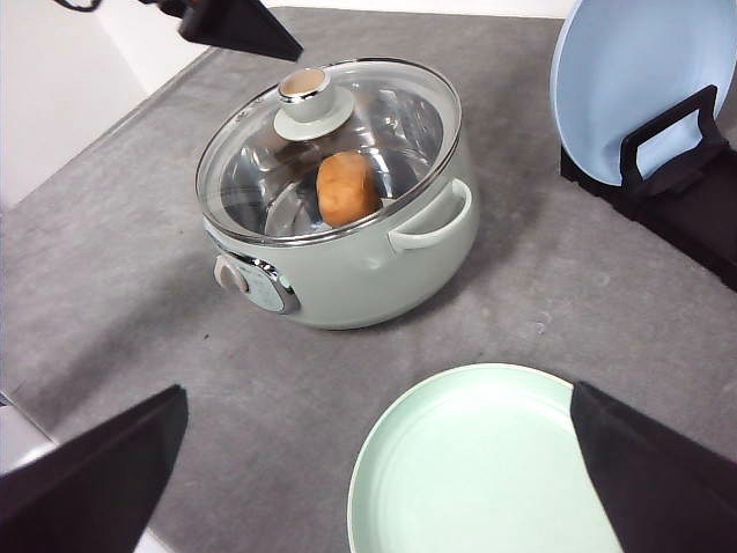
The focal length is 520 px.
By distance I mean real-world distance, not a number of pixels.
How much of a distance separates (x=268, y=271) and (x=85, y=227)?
1.412ft

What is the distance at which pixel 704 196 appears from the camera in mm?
469

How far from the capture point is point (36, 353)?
1.924 feet

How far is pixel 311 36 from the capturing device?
2.950 ft

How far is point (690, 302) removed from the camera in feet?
1.374

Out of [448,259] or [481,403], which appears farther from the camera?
[448,259]

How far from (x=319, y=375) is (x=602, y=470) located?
1.267ft

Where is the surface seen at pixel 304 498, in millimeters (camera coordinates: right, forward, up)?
(-49, 405, -170)

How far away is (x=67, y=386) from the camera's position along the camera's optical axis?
0.543 meters

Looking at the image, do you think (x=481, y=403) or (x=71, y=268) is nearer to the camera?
(x=481, y=403)

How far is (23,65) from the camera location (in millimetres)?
1297

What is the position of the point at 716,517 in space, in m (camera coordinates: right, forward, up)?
(0.047, 0.069, -0.032)

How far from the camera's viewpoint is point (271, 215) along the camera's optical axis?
51.4 cm

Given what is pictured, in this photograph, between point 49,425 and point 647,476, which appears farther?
point 49,425

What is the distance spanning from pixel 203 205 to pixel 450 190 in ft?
0.680

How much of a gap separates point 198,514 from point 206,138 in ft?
1.774

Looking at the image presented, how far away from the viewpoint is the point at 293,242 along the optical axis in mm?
391

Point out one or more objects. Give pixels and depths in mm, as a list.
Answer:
- potato (348,187): 475 mm
